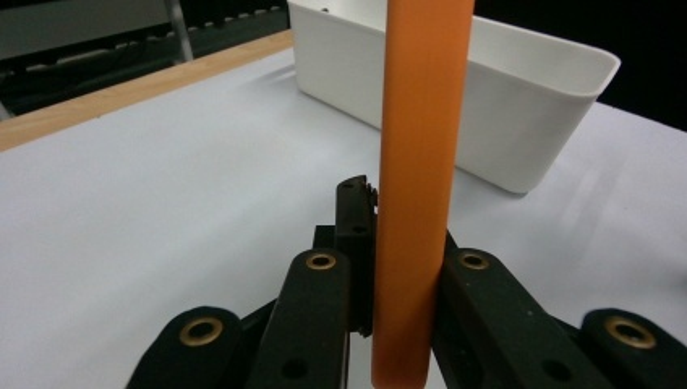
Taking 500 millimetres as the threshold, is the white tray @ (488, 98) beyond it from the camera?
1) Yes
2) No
2
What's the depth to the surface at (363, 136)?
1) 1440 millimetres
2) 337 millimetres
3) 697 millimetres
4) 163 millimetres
2
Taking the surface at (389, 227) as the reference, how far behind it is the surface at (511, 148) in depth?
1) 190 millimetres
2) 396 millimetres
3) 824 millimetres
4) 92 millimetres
1
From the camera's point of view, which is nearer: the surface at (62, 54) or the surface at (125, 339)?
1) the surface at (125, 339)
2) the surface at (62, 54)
1
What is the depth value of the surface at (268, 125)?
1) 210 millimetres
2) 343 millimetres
2
